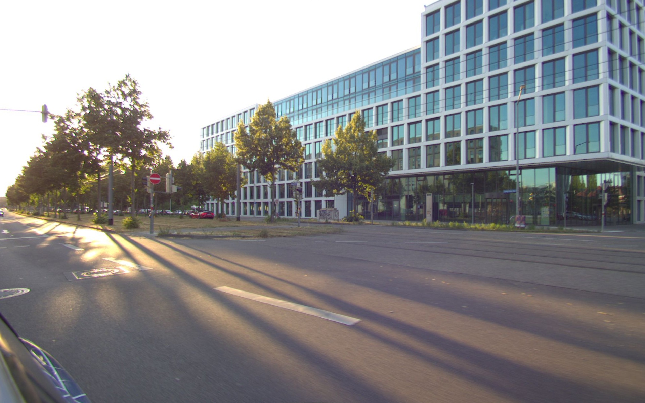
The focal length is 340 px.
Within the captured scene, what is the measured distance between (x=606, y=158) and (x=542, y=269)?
33.0 m

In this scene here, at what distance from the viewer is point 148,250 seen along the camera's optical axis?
11.8 metres

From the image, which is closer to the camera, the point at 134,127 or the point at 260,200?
the point at 134,127

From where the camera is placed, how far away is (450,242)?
13.3 m

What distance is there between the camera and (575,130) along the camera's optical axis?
3306 centimetres

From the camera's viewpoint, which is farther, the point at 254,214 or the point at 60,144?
the point at 254,214

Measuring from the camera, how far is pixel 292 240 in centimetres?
1415

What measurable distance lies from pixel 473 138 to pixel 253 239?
1336 inches

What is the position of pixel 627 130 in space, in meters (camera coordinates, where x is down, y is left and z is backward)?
(-6.80, -31.23, -33.75)

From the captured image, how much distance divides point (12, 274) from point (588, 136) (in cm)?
4177

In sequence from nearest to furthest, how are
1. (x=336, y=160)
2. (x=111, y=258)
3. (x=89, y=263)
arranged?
(x=89, y=263) < (x=111, y=258) < (x=336, y=160)

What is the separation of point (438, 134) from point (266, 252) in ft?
125

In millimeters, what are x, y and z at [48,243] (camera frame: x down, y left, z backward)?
(1863, 11790, -14671)

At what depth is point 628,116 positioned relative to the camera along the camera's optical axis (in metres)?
33.8

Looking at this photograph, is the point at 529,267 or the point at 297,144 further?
the point at 297,144

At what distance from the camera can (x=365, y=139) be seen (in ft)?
117

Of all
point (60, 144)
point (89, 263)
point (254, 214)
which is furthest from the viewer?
point (254, 214)

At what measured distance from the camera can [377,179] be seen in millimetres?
33987

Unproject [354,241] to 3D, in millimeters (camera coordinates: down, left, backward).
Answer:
(1612, -1493, -13409)

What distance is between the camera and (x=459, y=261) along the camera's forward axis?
8.45 meters

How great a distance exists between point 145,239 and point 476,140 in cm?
3698

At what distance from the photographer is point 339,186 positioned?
37.0 meters

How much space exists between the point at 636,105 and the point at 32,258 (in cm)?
5041
